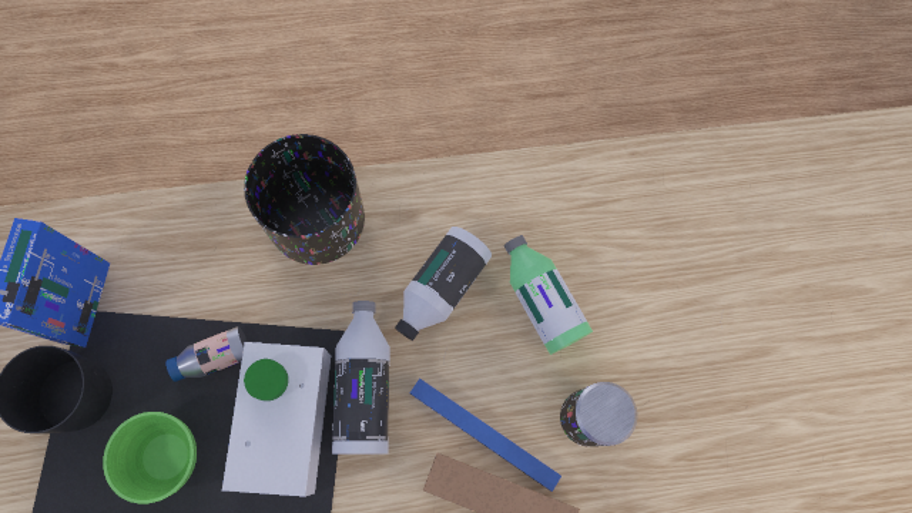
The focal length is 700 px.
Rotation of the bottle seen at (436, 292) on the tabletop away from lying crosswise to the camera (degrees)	55
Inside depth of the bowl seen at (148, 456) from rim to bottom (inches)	2.2
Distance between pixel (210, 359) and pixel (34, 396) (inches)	9.1
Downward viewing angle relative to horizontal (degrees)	74
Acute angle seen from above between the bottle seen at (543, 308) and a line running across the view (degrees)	62
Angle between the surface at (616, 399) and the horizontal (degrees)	0
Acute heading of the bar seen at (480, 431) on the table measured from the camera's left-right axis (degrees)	34
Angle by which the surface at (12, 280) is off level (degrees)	0
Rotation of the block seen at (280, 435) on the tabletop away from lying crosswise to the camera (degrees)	86
